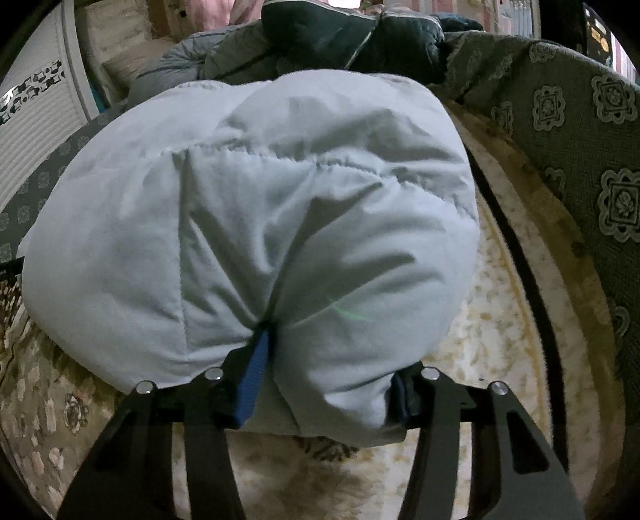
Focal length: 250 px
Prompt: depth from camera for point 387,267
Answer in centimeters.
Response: About 8.0 cm from the camera.

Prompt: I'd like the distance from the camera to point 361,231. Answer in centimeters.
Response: It's roughly 8.3 cm from the lens.

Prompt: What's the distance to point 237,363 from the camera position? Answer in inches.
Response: Point 237,363 sits about 3.0 in away.

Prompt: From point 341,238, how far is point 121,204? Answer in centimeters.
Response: Somewhere around 9.6 cm.

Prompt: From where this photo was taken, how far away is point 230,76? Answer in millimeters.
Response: 633 mm from the camera.

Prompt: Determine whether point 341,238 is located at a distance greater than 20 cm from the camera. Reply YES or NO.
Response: NO

